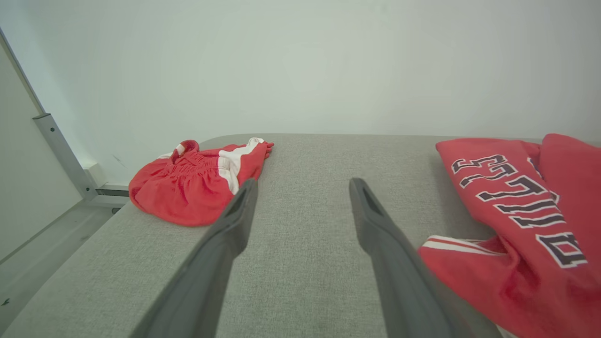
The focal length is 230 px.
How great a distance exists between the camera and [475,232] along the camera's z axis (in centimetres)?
23.1

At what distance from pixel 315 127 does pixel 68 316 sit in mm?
590

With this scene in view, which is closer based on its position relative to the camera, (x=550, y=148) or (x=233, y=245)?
(x=233, y=245)

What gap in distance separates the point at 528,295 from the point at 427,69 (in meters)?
0.563

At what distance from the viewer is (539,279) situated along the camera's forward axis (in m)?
0.135

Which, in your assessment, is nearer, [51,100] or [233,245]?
[233,245]

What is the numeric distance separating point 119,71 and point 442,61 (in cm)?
86.4

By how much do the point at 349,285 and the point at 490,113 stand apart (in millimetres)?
652

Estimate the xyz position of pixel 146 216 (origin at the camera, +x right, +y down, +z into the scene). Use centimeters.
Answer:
(-20.1, 4.9, 29.3)

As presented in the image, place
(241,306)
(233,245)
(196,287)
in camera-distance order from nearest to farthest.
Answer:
(196,287)
(233,245)
(241,306)

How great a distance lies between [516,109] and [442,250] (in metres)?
0.631

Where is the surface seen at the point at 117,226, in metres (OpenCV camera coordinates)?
(-0.234, 0.062, 0.284)

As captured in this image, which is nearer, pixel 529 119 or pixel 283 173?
pixel 283 173

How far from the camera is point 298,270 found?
0.214 m

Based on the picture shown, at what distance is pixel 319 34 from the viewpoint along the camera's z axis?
21.13 inches

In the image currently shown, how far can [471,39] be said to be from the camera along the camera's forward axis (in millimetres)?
505

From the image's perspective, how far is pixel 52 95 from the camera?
2.239ft

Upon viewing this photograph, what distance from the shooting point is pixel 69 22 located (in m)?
0.573

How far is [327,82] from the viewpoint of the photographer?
1.927 feet

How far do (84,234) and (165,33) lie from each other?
695 mm

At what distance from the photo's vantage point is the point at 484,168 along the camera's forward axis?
0.800 ft

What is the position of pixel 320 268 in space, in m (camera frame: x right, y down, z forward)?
(0.020, 0.085, 0.214)

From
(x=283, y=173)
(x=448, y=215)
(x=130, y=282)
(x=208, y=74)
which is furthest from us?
(x=208, y=74)
